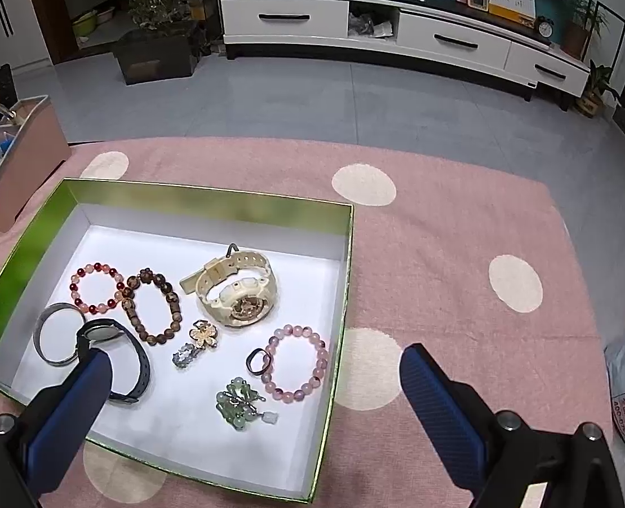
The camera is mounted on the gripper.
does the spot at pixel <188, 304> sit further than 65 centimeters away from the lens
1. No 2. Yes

1

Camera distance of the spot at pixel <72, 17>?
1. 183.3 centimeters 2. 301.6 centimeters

1

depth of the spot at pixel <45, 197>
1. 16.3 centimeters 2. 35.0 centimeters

2

